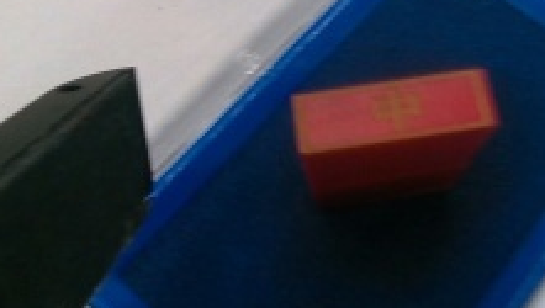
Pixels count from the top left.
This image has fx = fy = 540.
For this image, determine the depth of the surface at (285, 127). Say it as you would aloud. Thirteen centimetres.
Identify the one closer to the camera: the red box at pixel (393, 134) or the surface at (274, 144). The red box at pixel (393, 134).
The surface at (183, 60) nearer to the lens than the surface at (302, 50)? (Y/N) N.
